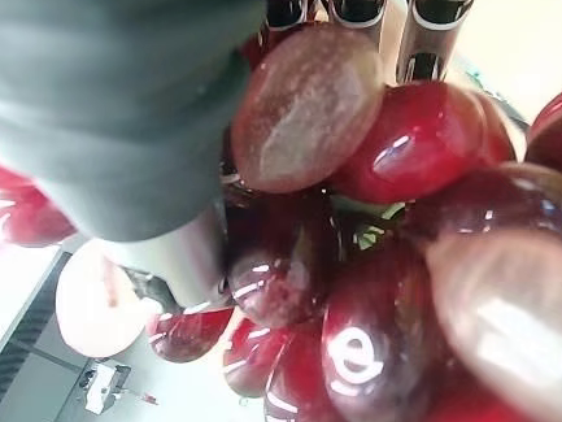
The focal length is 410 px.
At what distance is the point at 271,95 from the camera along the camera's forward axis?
74 millimetres

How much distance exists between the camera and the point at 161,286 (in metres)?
0.079

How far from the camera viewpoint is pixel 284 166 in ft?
0.256

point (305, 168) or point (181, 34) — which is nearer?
point (181, 34)

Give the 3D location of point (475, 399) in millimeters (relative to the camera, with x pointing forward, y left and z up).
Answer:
(67, -32, -31)

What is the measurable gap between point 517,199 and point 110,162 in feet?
0.213

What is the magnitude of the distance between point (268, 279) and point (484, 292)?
0.125 ft

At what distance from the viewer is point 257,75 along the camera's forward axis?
7.5 cm

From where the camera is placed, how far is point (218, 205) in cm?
7.3

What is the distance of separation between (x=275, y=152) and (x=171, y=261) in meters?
0.027

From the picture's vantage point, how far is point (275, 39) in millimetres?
102

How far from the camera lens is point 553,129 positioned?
0.290 ft

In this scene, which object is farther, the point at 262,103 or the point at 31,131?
the point at 262,103

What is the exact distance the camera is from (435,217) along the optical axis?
7.8cm

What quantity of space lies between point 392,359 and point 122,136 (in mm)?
54

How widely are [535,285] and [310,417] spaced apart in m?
0.052

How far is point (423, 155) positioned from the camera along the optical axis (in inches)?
2.92

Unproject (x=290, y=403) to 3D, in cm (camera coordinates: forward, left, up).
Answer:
(8.9, -0.2, -4.1)

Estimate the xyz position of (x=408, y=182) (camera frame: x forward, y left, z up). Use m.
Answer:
(0.077, -0.024, 0.005)

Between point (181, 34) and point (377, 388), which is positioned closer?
point (181, 34)

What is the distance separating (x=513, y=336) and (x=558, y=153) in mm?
47
